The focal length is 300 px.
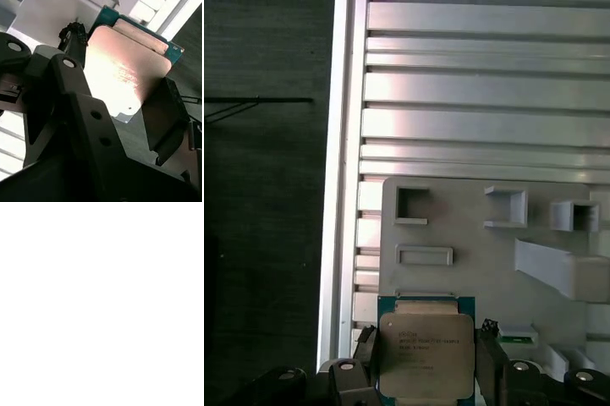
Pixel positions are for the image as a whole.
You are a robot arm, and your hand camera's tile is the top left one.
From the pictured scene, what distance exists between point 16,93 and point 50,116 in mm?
16

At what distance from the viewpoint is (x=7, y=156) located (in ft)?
1.54

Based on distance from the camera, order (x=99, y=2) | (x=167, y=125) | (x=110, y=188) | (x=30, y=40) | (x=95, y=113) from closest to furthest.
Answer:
1. (x=110, y=188)
2. (x=95, y=113)
3. (x=167, y=125)
4. (x=99, y=2)
5. (x=30, y=40)

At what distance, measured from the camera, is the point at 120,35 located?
0.454 feet

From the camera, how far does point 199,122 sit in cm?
12.8

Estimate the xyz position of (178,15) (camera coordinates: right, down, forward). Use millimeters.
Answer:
(90, -99, 344)

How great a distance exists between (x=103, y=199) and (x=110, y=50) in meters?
0.09

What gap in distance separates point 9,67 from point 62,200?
51 millimetres

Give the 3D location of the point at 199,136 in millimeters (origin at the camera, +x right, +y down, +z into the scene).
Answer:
(38, 14, 117)

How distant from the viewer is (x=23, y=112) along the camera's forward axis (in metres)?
0.11

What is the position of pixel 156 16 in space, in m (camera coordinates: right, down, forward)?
(0.065, -0.098, 0.344)

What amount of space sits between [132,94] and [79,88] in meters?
0.06

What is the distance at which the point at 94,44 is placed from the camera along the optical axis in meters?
0.14

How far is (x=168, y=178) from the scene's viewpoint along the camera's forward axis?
9.1 centimetres

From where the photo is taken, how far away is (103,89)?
0.513ft

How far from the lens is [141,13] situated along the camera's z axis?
1.120ft

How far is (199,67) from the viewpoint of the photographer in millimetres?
1336

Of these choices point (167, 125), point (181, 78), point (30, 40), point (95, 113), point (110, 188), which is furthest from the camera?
point (181, 78)

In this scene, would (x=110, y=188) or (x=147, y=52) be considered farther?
(x=147, y=52)

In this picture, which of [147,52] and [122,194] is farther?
[147,52]

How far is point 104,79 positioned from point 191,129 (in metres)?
0.05

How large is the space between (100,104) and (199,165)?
3.7cm

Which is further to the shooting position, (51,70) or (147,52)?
(147,52)
